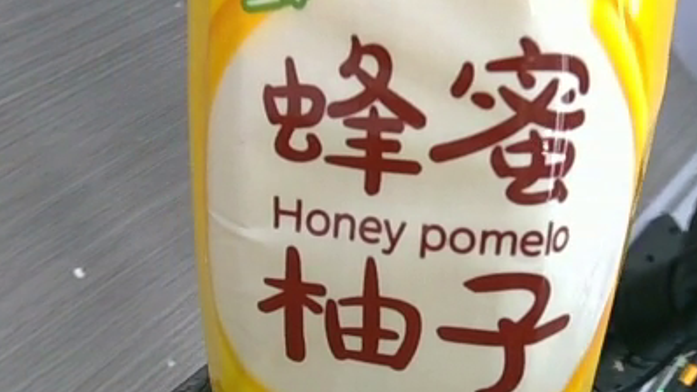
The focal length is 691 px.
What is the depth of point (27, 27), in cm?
35.5
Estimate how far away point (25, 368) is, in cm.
31.3
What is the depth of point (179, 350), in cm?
34.7
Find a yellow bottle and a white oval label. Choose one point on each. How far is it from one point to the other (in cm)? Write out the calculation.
Yellow bottle: pixel (431, 312), depth ≈ 7.4 cm
White oval label: pixel (422, 207), depth ≈ 7.1 cm
Difference in the image plane ≈ 1.1 cm
Depth difference = 7.4 - 7.1 = 0.3 cm
Straight-line distance = √(difference in the image plane² + depth difference²) = √(1.1² + 0.3²) = 1.1 cm
